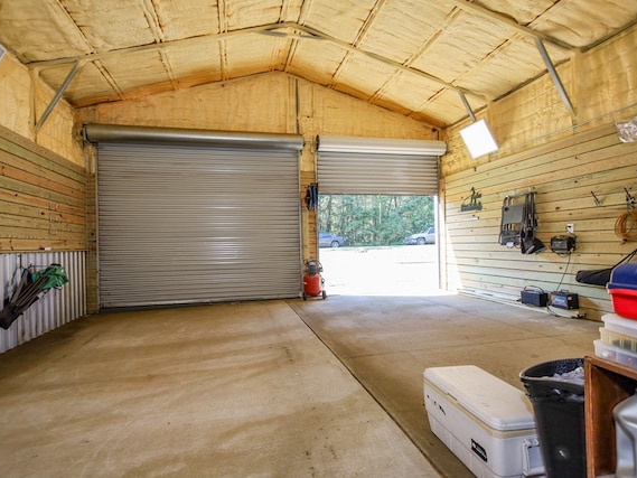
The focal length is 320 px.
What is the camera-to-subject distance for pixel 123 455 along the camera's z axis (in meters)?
1.78

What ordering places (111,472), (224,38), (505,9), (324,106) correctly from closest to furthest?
(111,472) → (505,9) → (224,38) → (324,106)

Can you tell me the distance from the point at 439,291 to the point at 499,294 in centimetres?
142

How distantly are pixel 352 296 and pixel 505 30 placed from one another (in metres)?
5.07

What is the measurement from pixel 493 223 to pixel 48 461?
6866mm

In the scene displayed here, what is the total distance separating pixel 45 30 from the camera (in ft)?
11.9

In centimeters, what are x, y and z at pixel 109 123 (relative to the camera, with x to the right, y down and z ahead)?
(-387, -212, 576)

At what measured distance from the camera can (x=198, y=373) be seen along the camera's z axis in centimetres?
293

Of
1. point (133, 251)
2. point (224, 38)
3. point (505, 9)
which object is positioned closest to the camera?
point (505, 9)

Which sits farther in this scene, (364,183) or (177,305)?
(364,183)

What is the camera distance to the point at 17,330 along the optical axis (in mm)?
3788

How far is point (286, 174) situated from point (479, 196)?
3.96 m

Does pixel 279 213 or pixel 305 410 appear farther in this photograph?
pixel 279 213

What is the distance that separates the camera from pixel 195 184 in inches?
247

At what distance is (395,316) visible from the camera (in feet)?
16.6

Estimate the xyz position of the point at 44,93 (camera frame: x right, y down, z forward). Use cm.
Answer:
(-404, -214, 456)

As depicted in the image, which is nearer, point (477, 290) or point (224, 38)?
point (224, 38)

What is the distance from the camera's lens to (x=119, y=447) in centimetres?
185

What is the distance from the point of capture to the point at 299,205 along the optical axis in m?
6.83

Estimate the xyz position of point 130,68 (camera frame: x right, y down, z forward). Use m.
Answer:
(-3.04, -2.74, 5.06)

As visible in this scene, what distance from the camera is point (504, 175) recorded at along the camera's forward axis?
6075 mm

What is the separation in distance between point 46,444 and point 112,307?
4.58 meters

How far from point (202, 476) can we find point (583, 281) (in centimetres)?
531
